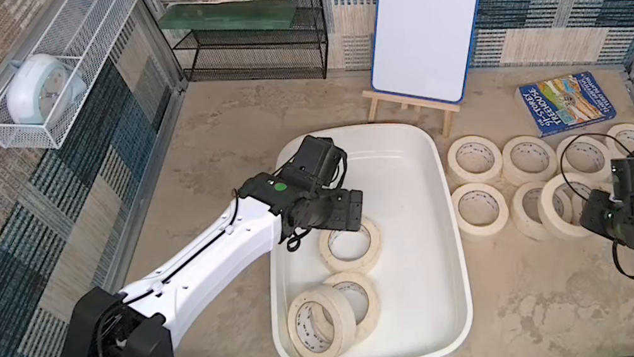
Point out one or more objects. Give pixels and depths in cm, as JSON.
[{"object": "tape roll", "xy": [367, 326], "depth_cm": 81.2}, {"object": "tape roll", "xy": [322, 329], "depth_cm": 80.4}, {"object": "small wooden easel", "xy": [448, 109], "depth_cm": 106.7}, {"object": "white round alarm clock", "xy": [41, 88], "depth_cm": 63.5}, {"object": "green book on shelf", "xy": [195, 16], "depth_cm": 100.8}, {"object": "blue storey book", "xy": [558, 105], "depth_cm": 113.3}]
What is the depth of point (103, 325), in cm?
44.9
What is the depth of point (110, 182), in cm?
97.7
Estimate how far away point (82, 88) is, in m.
0.727
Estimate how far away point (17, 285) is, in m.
0.733
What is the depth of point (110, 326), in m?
0.447
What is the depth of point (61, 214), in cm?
83.1
